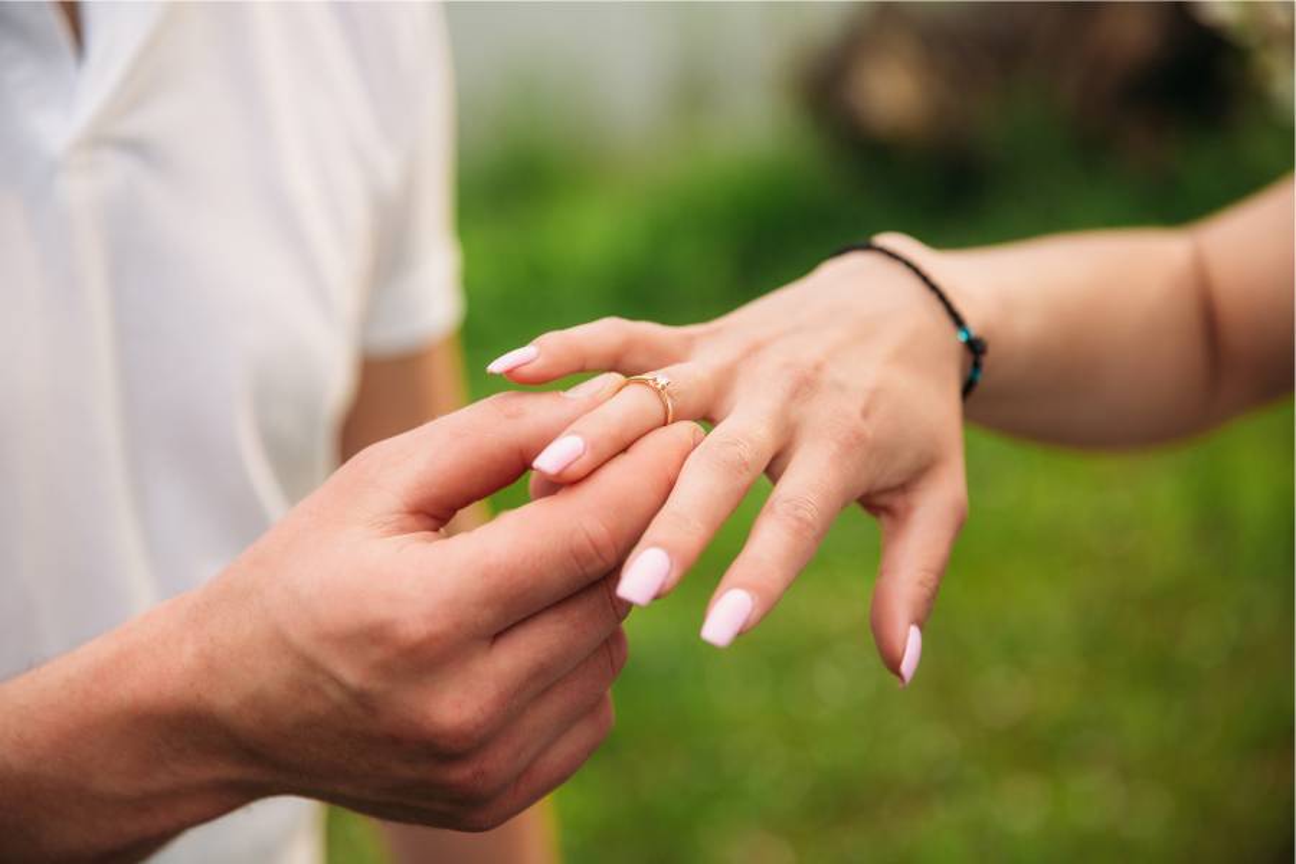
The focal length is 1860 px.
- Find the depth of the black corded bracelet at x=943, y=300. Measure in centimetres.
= 56.3
